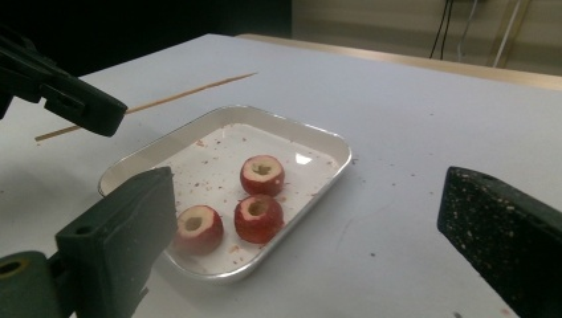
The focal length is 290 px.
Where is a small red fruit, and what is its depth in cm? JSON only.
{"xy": [259, 212], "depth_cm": 17.1}
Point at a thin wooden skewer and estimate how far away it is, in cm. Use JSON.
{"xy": [176, 96], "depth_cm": 36.2}
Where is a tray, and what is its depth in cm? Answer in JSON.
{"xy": [206, 149], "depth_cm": 25.8}
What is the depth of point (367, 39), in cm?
145.0
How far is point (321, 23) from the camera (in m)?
1.558
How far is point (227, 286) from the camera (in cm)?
15.4
